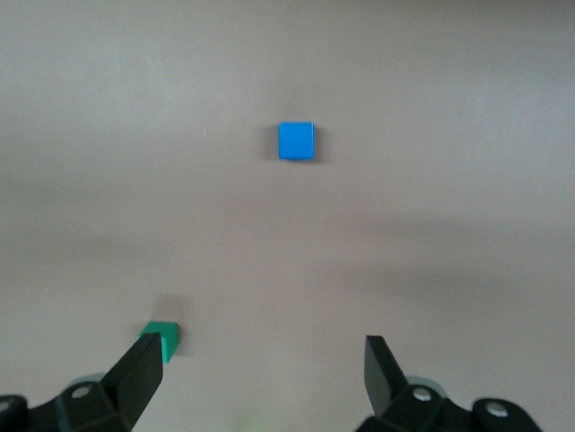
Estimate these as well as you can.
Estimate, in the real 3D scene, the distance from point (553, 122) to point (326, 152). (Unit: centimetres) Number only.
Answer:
34.0
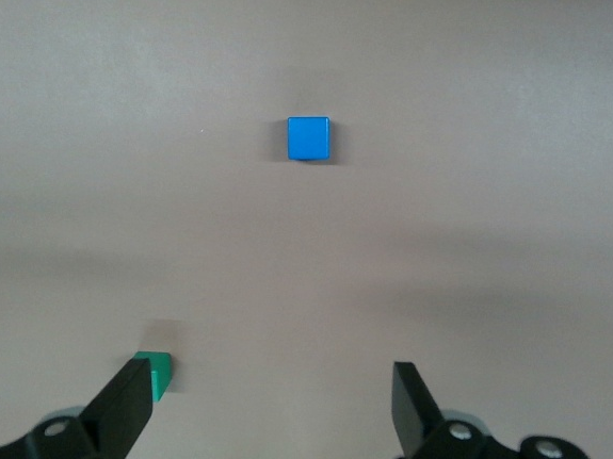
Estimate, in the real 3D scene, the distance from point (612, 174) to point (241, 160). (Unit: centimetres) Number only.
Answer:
48.5
